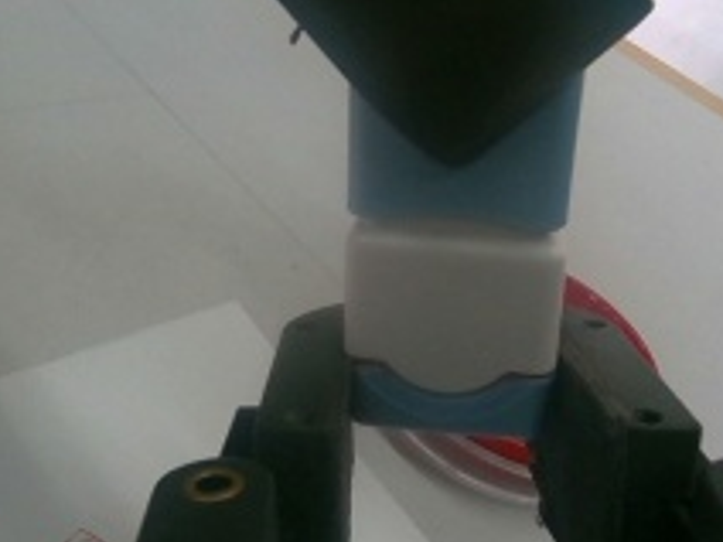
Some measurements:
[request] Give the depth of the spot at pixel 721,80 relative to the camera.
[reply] Estimated at 1556 mm.
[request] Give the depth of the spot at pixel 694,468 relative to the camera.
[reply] Estimated at 70 mm.
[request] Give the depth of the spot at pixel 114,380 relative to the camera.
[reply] Estimated at 164 mm.
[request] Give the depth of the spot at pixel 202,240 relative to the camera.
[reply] Estimated at 208 mm.
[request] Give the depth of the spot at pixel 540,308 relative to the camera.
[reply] Estimated at 82 mm.
